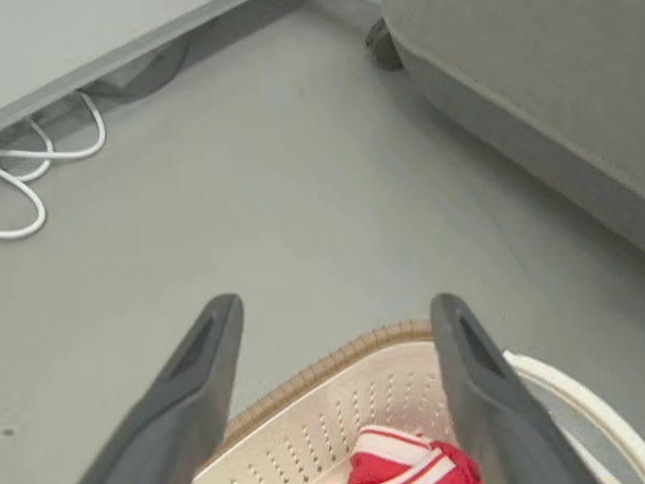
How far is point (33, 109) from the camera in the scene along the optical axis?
56.2 cm

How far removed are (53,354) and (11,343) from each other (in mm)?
45

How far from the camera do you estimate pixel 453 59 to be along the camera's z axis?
45.5 centimetres

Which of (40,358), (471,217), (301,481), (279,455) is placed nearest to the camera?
(279,455)

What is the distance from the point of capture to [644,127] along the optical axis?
0.339 meters

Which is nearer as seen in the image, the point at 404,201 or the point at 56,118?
the point at 404,201

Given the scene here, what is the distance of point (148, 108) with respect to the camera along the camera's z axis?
647mm

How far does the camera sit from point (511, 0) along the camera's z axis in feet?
1.231

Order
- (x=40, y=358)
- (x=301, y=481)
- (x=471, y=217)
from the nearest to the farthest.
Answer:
(x=301, y=481) → (x=40, y=358) → (x=471, y=217)

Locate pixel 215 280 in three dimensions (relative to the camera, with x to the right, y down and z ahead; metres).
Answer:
(-0.103, 0.039, 0.493)

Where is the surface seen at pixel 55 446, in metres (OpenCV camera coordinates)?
(-0.220, 0.169, 0.409)

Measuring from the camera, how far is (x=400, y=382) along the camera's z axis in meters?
0.308

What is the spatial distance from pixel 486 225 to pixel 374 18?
382 mm

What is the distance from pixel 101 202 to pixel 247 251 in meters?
0.180

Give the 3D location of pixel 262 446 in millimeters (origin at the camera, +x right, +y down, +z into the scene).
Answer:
(-34, 117, 278)

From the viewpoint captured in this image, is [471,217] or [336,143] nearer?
[471,217]

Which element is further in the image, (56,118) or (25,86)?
(56,118)

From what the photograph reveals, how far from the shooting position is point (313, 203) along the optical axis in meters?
0.544

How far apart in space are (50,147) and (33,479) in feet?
1.241

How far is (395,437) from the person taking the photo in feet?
1.102

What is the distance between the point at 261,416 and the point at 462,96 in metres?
0.360

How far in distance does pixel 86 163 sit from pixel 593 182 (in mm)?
537

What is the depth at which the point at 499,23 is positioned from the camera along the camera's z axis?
0.394 meters
